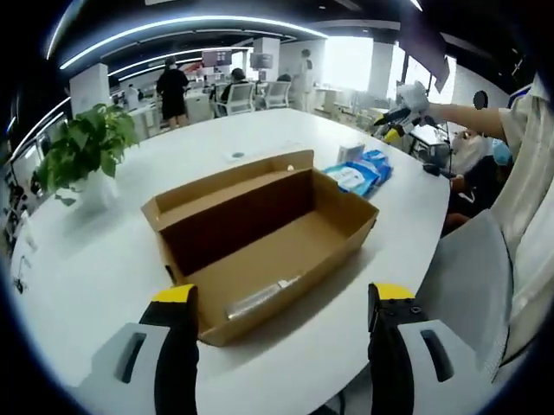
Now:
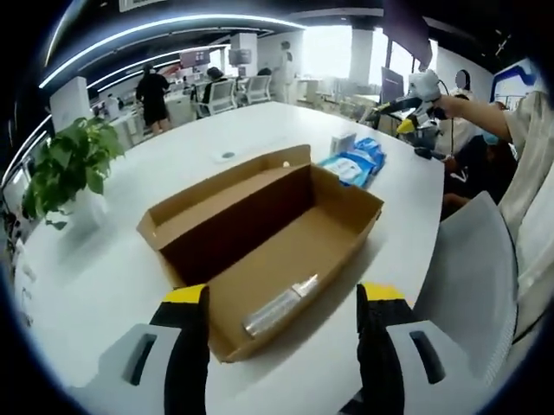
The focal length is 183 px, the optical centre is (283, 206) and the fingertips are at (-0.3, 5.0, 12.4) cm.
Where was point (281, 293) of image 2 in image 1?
[268, 287]
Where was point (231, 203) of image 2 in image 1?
[231, 197]
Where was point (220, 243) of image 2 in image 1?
[217, 233]
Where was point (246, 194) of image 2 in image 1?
[246, 190]
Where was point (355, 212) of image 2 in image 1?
[350, 218]
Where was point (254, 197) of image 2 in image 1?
[253, 194]
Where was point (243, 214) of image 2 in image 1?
[241, 209]
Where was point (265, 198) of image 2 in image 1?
[263, 196]
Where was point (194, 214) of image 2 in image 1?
[196, 205]
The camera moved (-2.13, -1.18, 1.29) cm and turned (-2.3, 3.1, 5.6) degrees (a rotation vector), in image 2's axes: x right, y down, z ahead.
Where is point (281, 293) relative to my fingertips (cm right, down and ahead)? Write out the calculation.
In image 1: (268, 287)
Lens distortion: too large to triangulate
Depth by eye ≈ 21.2 cm
Right of the camera ≈ -0.2 cm
Down from the camera ≈ 11.1 cm
Offset = (right, down, depth) − fingertips = (-0.2, 11.1, 21.2) − (-0.3, 5.0, 12.4) = (0.1, 6.1, 8.8) cm
Between the fingers? no
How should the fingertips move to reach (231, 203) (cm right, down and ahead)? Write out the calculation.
In image 1: (231, 197)
Lens distortion: small
With the camera's turn undone = (231, 197) rotated by (2.3, -3.1, -5.6) degrees = (219, 195)
Disparity in x = 219 − 231 = -12 px
Pixels from centre = 219 − 283 = -64 px
Depth = (focal length × move right − pixels from centre × move ahead) / disparity = (183 × (-2.13) − (-64) × 1.29) / (-12) = (-389.79 − (-82.56)) / (-12) = -307.23 / (-12) = 25.6 cm
Right of the camera ≈ -7.5 cm
Down from the camera ≈ -0.3 cm
Offset = (right, down, depth) − fingertips = (-7.5, -0.3, 25.6) − (-0.3, 5.0, 12.4) = (-7.2, -5.3, 13.2) cm
Between the fingers? no
